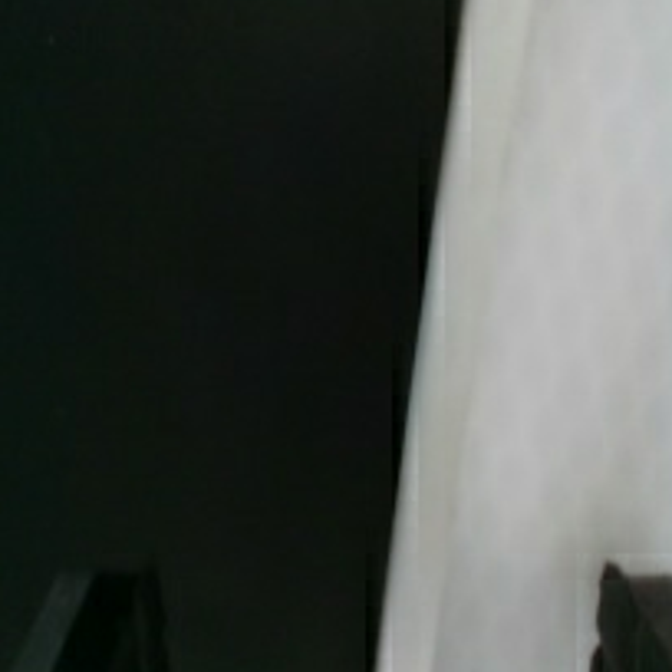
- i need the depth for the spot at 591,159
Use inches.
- 3.3 in
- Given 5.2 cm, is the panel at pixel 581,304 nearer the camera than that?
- no
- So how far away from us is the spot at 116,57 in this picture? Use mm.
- 97 mm
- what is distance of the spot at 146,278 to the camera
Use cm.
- 10.2 cm
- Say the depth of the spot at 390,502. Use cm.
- 9.9 cm
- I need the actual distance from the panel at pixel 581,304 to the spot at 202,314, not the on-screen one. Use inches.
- 2.7 in
